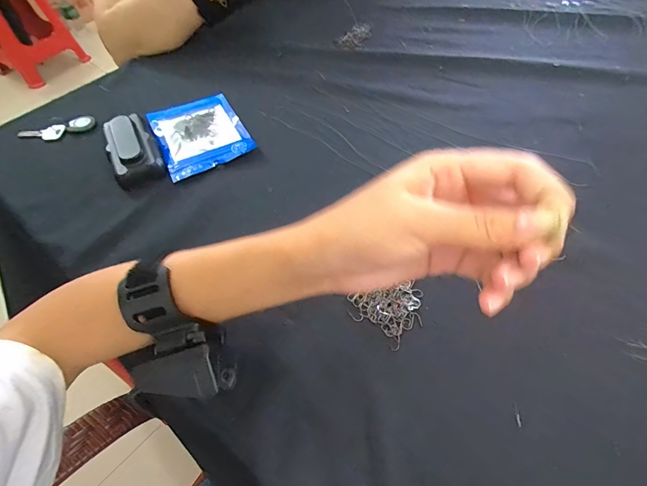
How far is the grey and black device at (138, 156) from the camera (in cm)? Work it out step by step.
Edge pixels: (118, 115), (143, 183)
Real size: about 8.4 cm
Size in the image = sqrt((143 - 118)^2 + (183 - 115)^2) = 72 px
Focal length: about 350 px
Depth = focal length * real size / size in the image = 350 * 8.4 / 72 = 40.8 cm
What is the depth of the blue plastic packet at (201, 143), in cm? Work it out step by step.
Edge pixels: (160, 149), (238, 117)
Real size: about 10.6 cm
Size in the image = sqrt((238 - 160)^2 + (149 - 117)^2) = 84 px
Depth = focal length * real size / size in the image = 350 * 10.6 / 84 = 44.2 cm
